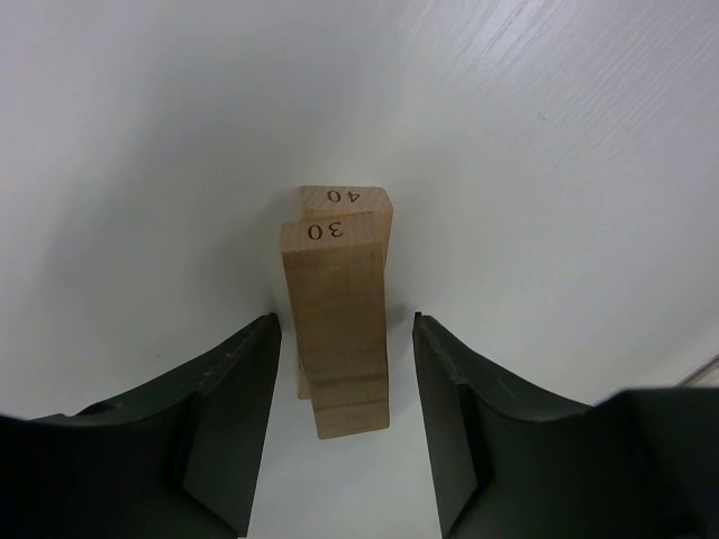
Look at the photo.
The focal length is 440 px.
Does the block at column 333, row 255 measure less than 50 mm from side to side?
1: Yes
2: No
1: Yes
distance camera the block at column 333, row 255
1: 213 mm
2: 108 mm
2: 108 mm
